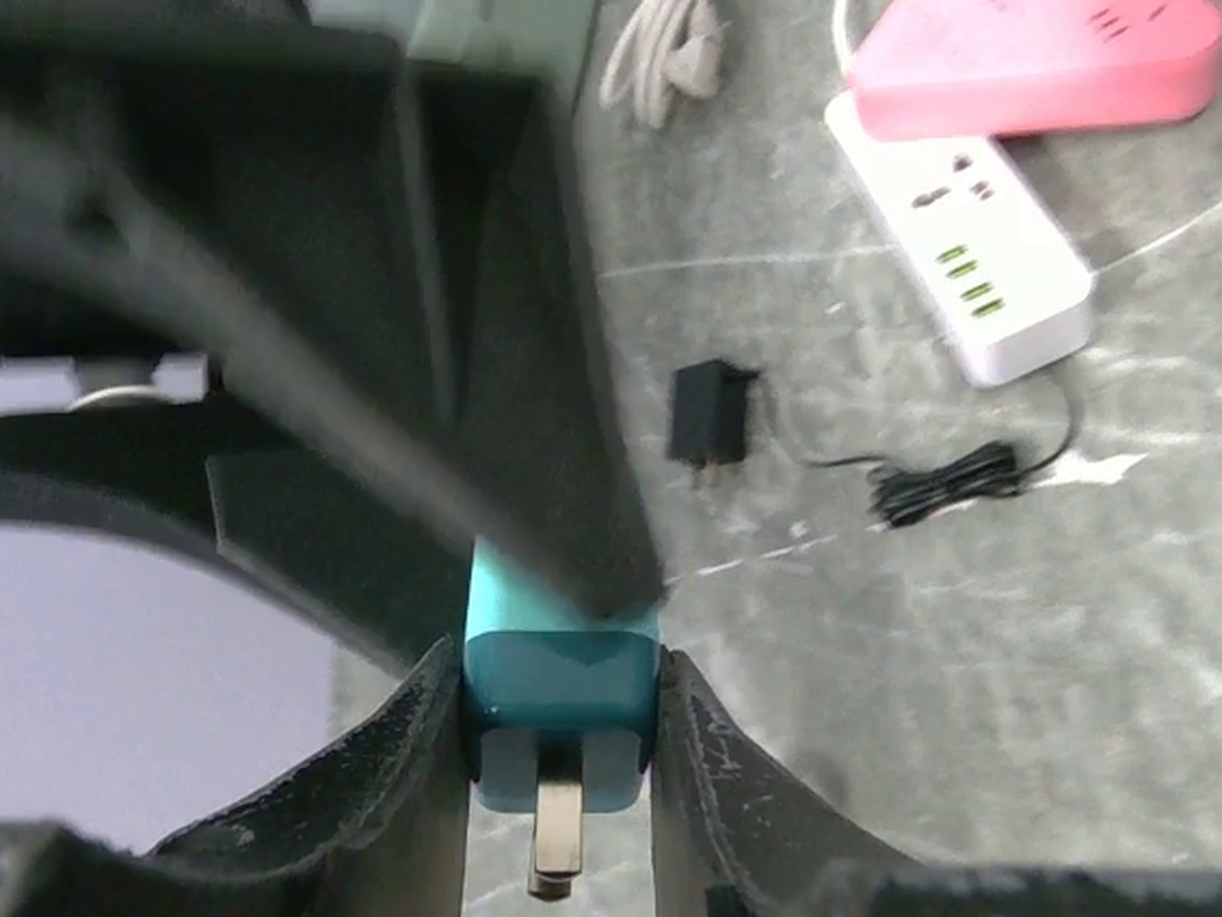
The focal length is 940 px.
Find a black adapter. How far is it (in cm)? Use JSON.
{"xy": [708, 437], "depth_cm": 46.7}
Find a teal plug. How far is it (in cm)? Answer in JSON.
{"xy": [563, 671], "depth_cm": 12.2}
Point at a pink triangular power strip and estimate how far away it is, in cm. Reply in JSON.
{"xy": [970, 65], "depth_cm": 36.7}
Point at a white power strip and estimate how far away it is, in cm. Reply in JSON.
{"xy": [995, 264], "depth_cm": 35.8}
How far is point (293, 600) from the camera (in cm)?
15.8
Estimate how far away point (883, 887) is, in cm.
3.9
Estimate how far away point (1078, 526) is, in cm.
35.4
